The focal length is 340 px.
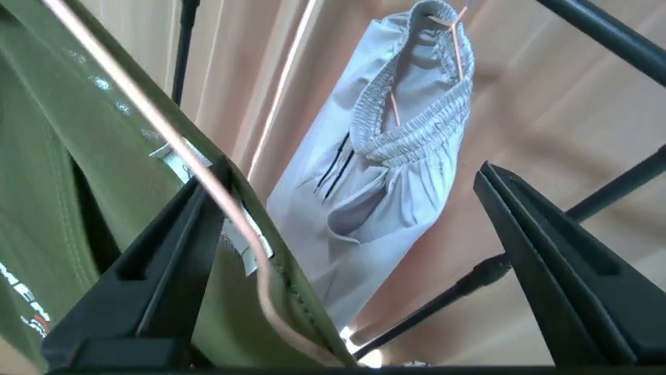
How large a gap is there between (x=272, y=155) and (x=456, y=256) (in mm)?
540

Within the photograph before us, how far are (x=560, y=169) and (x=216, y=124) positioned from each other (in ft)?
2.788

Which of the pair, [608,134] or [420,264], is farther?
[420,264]

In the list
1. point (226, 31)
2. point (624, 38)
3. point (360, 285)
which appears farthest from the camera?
point (226, 31)

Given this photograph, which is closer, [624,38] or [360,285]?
[624,38]

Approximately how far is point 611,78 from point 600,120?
2.47 inches

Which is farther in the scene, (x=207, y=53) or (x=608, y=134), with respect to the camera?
(x=207, y=53)

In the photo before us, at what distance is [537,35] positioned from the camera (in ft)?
1.668

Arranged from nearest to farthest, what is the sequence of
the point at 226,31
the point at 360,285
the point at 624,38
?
the point at 624,38, the point at 360,285, the point at 226,31

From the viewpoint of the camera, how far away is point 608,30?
0.313 meters

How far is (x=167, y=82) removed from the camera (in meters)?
0.990

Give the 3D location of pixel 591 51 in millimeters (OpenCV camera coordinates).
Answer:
(370, -194, 481)

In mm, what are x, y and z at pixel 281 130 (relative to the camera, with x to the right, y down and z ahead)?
(-129, -146, 872)

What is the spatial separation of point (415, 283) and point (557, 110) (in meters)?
0.545

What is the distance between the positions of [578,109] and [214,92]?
2.653 feet

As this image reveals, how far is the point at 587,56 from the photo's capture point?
19.16 inches

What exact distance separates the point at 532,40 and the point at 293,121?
525 millimetres

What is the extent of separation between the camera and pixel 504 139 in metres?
0.608

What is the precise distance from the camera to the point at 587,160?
0.554 metres

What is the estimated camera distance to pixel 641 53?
30.1cm

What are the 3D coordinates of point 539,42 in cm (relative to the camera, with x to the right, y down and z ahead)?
(31.5, -22.1, 51.1)

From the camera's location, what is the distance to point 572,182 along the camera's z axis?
58.3 centimetres

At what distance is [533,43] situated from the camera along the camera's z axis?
51.6cm
